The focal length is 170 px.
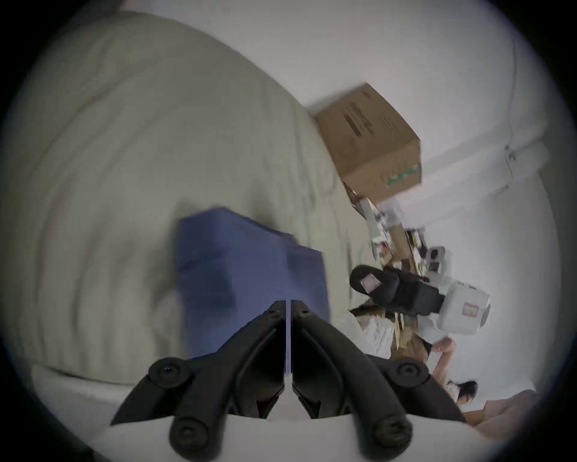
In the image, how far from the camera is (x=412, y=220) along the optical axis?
2507 millimetres

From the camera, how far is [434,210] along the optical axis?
2.348 meters

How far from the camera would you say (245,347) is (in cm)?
6.1

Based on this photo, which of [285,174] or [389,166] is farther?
[389,166]

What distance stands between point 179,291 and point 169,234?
0.061m

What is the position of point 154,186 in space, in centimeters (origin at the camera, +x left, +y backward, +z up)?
(15.2, -15.0, 5.2)

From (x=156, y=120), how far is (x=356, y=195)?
110.3 centimetres

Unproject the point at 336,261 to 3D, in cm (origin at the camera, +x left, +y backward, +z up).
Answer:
(-12.7, -44.3, -7.9)

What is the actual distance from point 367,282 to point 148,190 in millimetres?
277

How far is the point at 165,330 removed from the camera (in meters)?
0.118

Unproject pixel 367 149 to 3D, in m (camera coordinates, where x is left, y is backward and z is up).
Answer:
(-0.424, -0.791, 0.446)

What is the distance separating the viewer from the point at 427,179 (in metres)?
1.888

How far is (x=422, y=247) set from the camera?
89.47 inches

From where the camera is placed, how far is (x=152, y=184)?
5.85 inches

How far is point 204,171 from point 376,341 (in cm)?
83.5

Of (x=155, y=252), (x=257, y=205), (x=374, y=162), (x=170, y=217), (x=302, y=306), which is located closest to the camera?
(x=302, y=306)

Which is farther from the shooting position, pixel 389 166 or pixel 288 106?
pixel 389 166

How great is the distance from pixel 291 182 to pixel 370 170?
651mm

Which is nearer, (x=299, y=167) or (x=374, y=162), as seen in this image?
(x=299, y=167)

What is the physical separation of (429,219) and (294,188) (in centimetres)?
331.0

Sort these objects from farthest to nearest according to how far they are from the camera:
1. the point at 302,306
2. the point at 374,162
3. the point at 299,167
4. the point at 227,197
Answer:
1. the point at 374,162
2. the point at 299,167
3. the point at 227,197
4. the point at 302,306

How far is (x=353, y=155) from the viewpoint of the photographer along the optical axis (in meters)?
0.845

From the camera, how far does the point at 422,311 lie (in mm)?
147
